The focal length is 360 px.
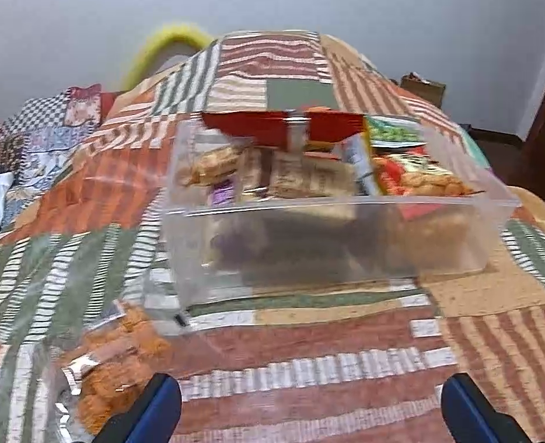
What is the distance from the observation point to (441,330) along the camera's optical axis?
208mm

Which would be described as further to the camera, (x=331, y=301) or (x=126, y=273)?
(x=126, y=273)

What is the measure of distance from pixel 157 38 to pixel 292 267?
1488mm

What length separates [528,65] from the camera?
5.399ft

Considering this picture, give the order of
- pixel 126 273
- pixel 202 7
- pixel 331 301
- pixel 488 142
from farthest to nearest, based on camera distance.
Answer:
pixel 488 142 → pixel 202 7 → pixel 126 273 → pixel 331 301

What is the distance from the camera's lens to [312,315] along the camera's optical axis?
22.2 cm

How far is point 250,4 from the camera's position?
1338 millimetres

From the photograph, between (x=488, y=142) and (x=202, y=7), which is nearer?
(x=202, y=7)

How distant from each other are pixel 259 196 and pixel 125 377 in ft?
0.409

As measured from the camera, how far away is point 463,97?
1.781 metres

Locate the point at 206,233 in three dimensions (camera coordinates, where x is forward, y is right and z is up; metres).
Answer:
(0.201, -0.037, -0.006)

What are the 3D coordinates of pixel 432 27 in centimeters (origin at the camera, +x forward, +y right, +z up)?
(148.7, 75.2, 101.2)

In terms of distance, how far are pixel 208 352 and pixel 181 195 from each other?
10.0 cm

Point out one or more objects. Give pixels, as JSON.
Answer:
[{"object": "clear plastic bin", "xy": [341, 231]}]

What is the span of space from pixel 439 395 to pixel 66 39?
5.653 ft

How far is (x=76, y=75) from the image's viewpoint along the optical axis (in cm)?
134.9

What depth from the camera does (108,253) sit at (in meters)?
0.270

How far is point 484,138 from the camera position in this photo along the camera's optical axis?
77.77 inches
